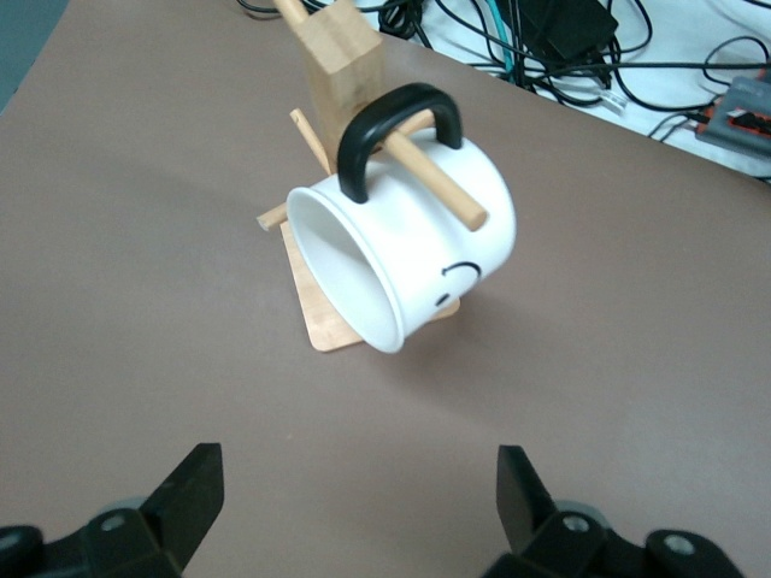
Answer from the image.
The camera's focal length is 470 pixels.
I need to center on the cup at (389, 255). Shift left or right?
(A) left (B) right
B
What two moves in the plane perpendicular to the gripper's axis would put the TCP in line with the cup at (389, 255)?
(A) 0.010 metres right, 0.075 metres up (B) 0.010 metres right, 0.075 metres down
A
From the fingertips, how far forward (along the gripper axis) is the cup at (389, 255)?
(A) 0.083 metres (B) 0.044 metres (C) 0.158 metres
B
